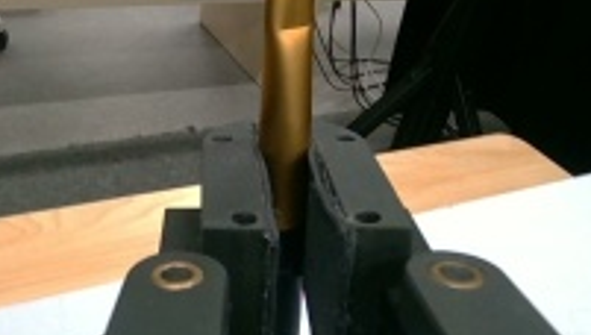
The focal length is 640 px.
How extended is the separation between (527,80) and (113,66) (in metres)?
1.094

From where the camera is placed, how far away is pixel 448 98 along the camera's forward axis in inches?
63.12

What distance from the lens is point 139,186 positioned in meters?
1.376

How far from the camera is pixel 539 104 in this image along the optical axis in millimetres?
1622

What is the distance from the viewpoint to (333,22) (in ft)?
6.457

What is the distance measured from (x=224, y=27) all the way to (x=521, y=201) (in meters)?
1.566

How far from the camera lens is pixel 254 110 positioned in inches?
68.70

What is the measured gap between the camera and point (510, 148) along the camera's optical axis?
675 millimetres

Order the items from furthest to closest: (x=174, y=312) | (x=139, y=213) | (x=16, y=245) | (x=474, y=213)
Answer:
1. (x=474, y=213)
2. (x=139, y=213)
3. (x=16, y=245)
4. (x=174, y=312)

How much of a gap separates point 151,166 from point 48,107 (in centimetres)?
33.3

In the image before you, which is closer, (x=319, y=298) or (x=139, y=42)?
(x=319, y=298)

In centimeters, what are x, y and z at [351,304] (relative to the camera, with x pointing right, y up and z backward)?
(0.7, -1.7, -8.1)

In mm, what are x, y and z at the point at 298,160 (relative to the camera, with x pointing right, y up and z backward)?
(0, 1, -99)

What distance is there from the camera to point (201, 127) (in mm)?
1615

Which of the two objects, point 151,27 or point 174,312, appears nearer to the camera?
point 174,312

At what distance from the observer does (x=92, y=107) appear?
1.575 metres

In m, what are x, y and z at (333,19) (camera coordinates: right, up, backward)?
(0.111, 0.454, -1.961)

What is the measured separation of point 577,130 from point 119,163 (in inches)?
41.22

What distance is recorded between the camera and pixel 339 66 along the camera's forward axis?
6.613ft

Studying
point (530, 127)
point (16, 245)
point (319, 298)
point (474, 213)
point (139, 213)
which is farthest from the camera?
point (530, 127)

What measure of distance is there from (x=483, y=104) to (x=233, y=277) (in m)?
1.655

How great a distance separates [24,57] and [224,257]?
181.8 cm
